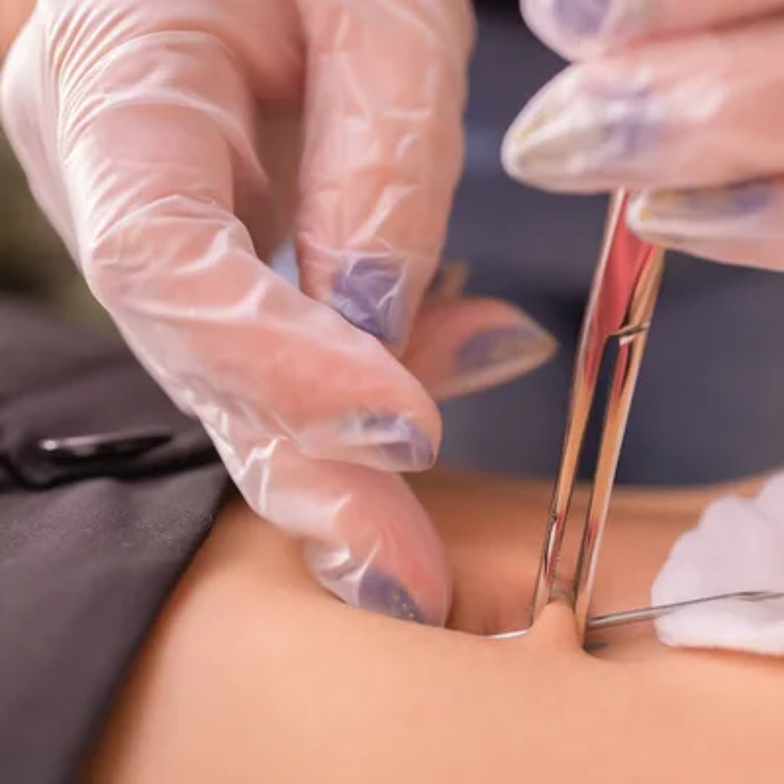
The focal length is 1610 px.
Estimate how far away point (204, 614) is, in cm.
20.0
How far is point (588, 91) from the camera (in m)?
0.181
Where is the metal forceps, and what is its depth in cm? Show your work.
Pixel: (630, 332)
Endpoints: (583, 637), (626, 195)
Span in the image = √((626 − 583)² + (637 − 195)²) = 444 px
True span ≈ 5.5 cm
Depth = focal length × true span / span in the image = 1610 × 5.5 / 444 = 19.9 cm
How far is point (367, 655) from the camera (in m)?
0.195
